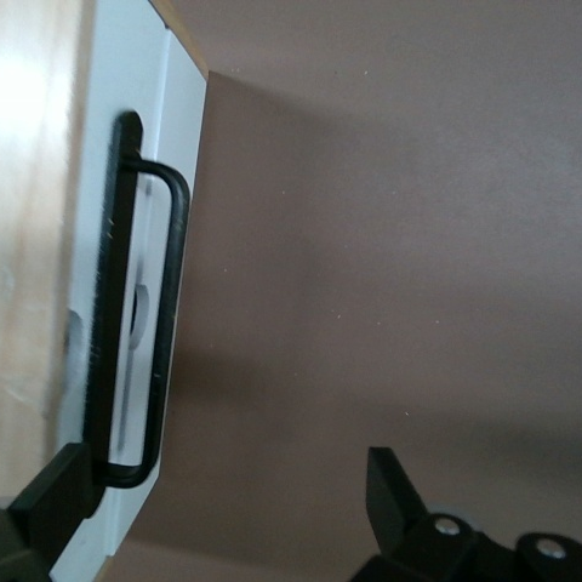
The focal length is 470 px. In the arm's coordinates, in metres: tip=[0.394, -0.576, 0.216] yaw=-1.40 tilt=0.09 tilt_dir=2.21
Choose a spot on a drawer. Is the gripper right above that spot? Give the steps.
Drawer: at (127, 303)
Where the gripper would land: (270, 336)
Error right in the picture ~ -0.056 m
Error up in the picture ~ 0.051 m
Picture right, in the arm's axes = (cos(yaw), sin(yaw)) = (cos(-1.40), sin(-1.40)) = (0.170, -0.985)
Picture up, in the arm's axes = (-sin(yaw), cos(yaw)) = (0.985, 0.170)
Move = error right * picture right + error up * picture up = -0.056 * (0.170, -0.985) + 0.051 * (0.985, 0.170) = (0.041, 0.064) m
Target = tip + move = (0.394, -0.576) + (0.041, 0.064) = (0.435, -0.512) m
Length of the move = sqrt(0.041**2 + 0.064**2) = 0.076 m
Lined up (within 0.02 m)? 0.076 >= 0.02, so no
